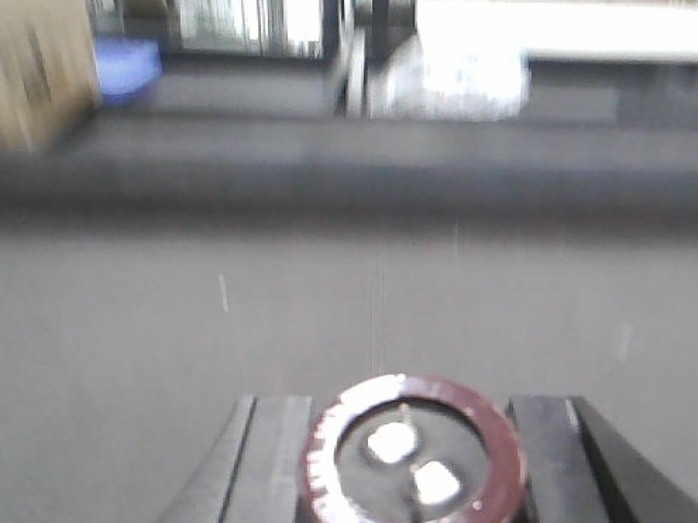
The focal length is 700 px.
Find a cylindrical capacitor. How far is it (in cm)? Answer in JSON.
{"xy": [415, 467], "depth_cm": 8.7}
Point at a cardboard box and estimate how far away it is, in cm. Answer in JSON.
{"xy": [26, 44], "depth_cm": 67.7}
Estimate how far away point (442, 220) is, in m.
0.64
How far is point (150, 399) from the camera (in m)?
0.44
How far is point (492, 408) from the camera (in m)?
0.10
